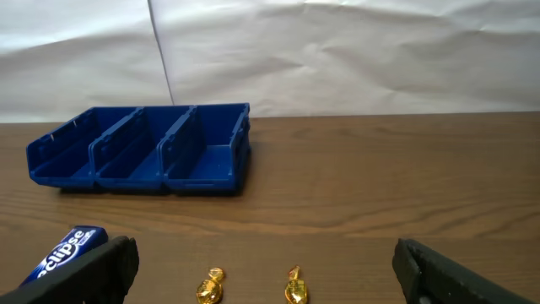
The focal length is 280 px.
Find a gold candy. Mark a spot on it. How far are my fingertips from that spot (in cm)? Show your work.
Where the fingertips would meet: pixel (269, 239), depth ≈ 9.9 cm
Gold candy: pixel (211, 288), depth ≈ 25.6 cm
Forward = object depth − fingertip depth = 25.6 − 9.9 = 15.7 cm
Right of the fingertips ≈ -5.3 cm
Down from the fingertips ≈ 9.4 cm
Distance = √(forward² + right² + down²) = √(15.7² + (-5.3)² + 9.4²) = 19.1 cm
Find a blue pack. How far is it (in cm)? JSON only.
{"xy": [85, 237], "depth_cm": 29.9}
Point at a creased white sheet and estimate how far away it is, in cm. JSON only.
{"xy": [81, 62], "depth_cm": 58.9}
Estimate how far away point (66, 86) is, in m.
0.624
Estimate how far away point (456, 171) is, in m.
0.404
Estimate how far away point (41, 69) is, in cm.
61.0
